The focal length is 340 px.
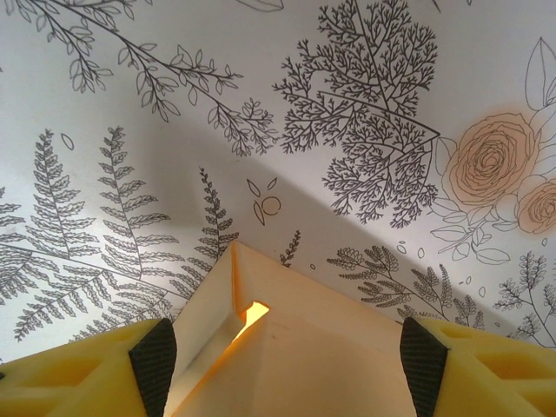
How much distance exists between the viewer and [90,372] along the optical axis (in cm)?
7.0

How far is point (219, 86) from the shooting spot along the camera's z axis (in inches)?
4.10

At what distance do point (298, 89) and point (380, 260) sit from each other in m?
0.080

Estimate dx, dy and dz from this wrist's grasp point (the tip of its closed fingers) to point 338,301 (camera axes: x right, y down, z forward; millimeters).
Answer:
(23, 5, 50)

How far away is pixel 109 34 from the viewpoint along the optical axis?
9.3 centimetres

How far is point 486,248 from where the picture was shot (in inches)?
6.09

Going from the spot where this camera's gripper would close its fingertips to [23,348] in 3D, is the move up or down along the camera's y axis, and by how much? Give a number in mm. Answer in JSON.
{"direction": "down", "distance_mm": 20}

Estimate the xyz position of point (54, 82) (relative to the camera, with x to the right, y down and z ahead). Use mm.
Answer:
(-64, -36, 95)

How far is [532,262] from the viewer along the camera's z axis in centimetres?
16.5

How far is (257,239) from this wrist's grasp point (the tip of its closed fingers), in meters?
0.044

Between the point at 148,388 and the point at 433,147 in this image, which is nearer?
the point at 148,388

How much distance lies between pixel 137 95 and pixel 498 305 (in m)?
0.191

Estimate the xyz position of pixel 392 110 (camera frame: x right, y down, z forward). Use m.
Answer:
(0.039, -0.034, 0.118)

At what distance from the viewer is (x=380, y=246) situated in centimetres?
14.2

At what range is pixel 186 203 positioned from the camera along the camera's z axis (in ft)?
0.387

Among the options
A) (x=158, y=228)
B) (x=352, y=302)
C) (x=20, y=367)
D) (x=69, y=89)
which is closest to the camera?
(x=20, y=367)

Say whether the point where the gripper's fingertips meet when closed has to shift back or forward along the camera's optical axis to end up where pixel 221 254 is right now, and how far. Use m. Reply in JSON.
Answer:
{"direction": "forward", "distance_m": 0.036}

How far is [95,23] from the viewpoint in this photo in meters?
0.091

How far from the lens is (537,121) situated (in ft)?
0.431

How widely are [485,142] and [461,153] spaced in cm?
1.0

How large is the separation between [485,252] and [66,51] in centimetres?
17.8

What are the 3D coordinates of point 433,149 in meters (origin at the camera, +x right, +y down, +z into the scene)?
(0.058, -0.022, 0.128)

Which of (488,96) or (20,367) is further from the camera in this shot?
(488,96)

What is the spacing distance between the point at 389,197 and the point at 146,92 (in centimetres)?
9.4

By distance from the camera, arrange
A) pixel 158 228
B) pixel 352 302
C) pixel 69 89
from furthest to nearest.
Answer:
1. pixel 352 302
2. pixel 158 228
3. pixel 69 89

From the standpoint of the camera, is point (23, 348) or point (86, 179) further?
point (23, 348)

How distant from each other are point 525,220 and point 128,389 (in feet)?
0.551
